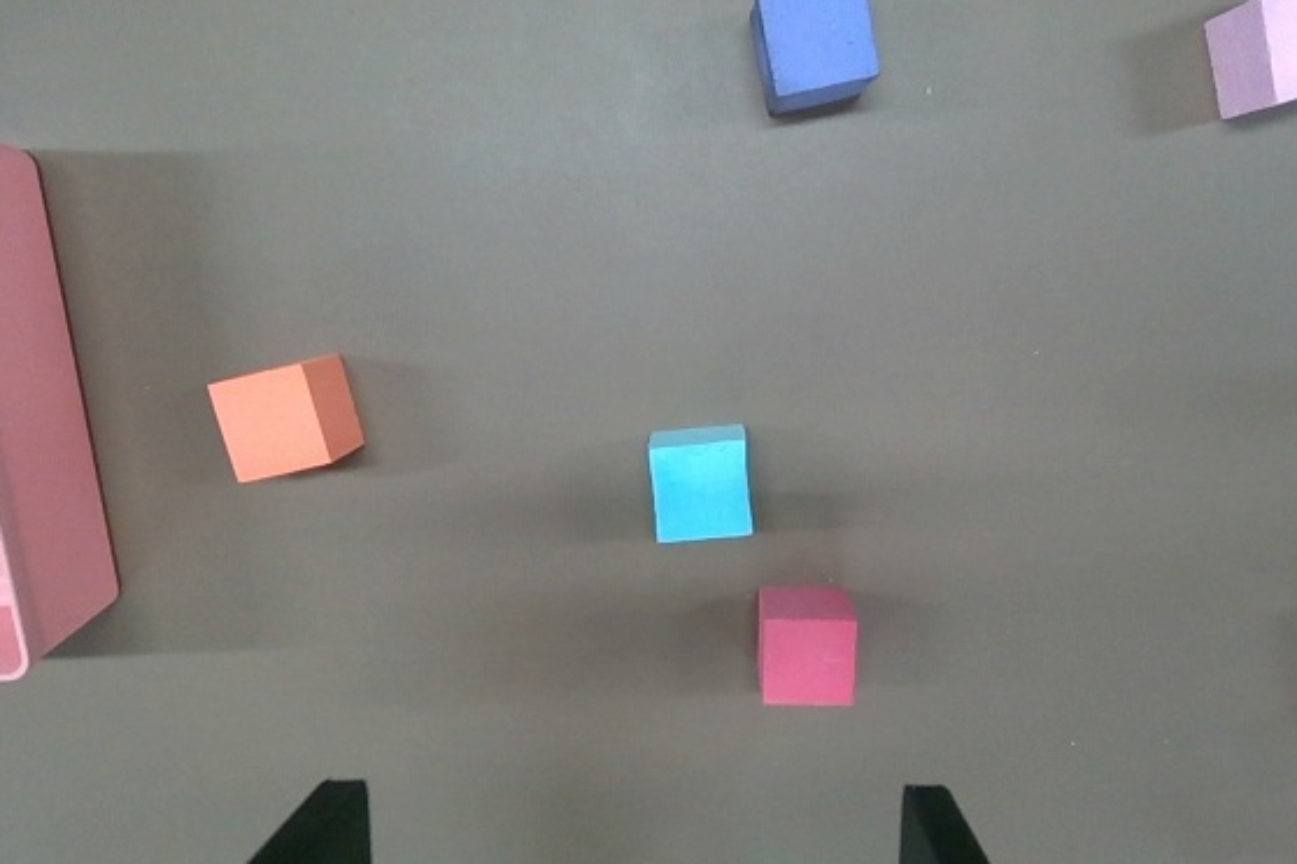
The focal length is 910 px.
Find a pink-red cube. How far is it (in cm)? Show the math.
Location: (806, 622)
Endpoints: (808, 588), (808, 704)
Size in the image = 704 - 588 = 116 px
True size: about 7.5 cm
Depth = focal length * true size / size in the image = 910 * 7.5 / 116 = 58.8 cm
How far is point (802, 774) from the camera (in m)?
0.656
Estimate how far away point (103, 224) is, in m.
0.572
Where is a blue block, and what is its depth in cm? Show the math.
Location: (697, 466)
Endpoints: (696, 430), (705, 539)
Size in the image = sqrt((705 - 696)^2 + (539 - 430)^2) = 109 px
True size: about 6.7 cm
Depth = focal length * true size / size in the image = 910 * 6.7 / 109 = 55.9 cm
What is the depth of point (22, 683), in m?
0.642
